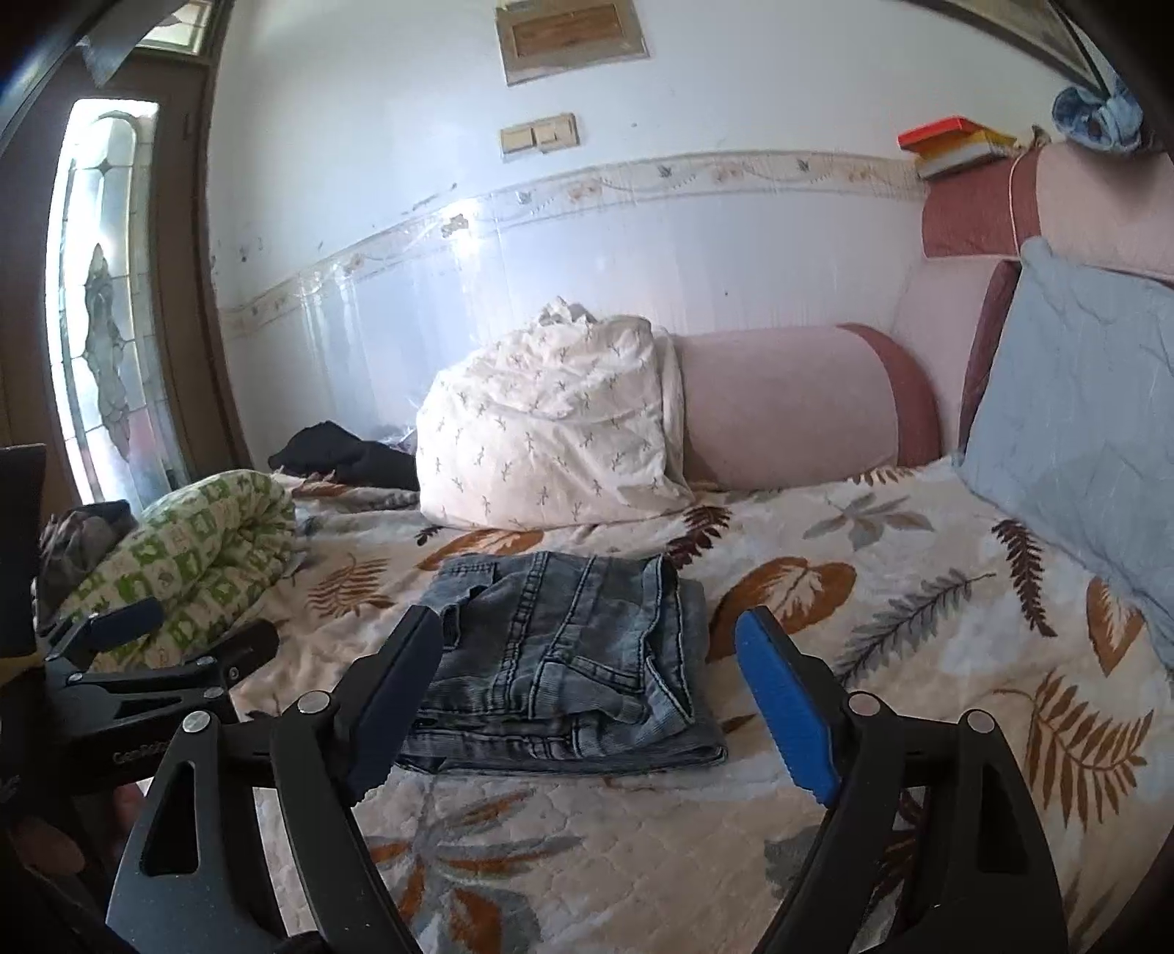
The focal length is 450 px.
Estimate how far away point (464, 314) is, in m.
0.908
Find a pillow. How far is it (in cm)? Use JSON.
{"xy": [556, 425], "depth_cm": 56.6}
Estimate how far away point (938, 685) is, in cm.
22.0
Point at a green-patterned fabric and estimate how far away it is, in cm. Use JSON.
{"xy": [210, 548], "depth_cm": 40.3}
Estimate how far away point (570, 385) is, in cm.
61.1
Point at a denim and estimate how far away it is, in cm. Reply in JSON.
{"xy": [572, 660], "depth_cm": 26.4}
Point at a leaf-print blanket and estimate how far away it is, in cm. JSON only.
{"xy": [935, 604], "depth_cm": 29.3}
